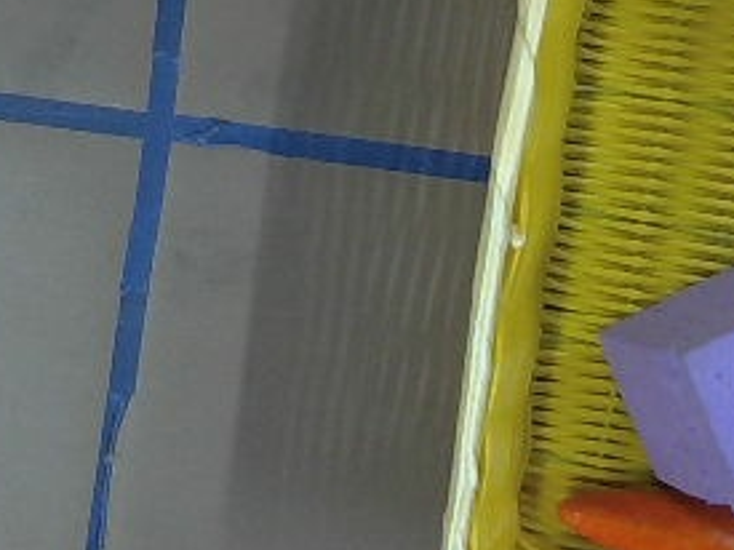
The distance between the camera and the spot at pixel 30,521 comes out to 467 millimeters.
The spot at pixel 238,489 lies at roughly 473 millimeters from the camera.
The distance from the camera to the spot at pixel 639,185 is 457 millimeters.
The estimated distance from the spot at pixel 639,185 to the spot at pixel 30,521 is 257 millimeters.
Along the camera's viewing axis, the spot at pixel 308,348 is 464 millimeters out.
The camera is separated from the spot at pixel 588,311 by 462 millimeters.
